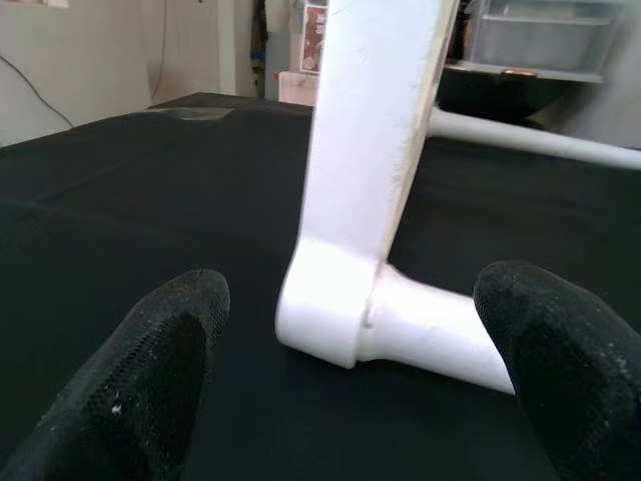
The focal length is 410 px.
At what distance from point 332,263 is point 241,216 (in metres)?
0.21

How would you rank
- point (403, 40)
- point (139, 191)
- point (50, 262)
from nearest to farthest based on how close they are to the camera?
point (403, 40) < point (50, 262) < point (139, 191)

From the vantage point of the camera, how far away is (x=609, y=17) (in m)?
0.88

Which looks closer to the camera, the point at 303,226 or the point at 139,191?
the point at 303,226

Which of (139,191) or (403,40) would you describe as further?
(139,191)

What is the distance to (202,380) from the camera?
3.12 inches

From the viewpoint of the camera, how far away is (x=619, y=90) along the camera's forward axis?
0.84m

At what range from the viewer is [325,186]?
19.6 cm

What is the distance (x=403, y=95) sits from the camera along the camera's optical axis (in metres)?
0.17

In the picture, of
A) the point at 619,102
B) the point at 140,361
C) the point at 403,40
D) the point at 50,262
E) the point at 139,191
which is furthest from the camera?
the point at 619,102

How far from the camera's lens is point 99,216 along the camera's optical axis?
39.4cm

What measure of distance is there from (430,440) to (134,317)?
17.1 cm

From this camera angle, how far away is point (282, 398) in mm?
214

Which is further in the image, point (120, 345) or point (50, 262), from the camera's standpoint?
point (50, 262)

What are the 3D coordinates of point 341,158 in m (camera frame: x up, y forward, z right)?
(0.034, 0.187, 0.010)

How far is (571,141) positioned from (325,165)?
1.919 ft

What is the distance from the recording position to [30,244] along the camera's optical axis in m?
0.34

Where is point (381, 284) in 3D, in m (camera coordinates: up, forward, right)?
(-0.025, 0.207, 0.031)

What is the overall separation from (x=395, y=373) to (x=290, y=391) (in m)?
0.06

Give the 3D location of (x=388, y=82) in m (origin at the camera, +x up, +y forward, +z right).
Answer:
(0.061, 0.166, 0.028)

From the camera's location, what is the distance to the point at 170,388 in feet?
0.23

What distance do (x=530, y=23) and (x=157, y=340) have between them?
1.11m

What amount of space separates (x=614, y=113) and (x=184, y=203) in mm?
879
